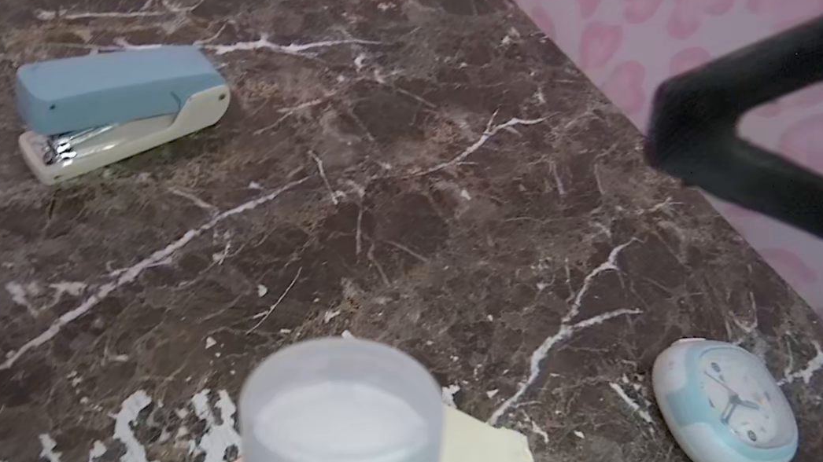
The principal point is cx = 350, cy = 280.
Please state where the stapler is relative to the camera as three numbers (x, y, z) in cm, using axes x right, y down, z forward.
(-15.2, -11.1, 35.2)
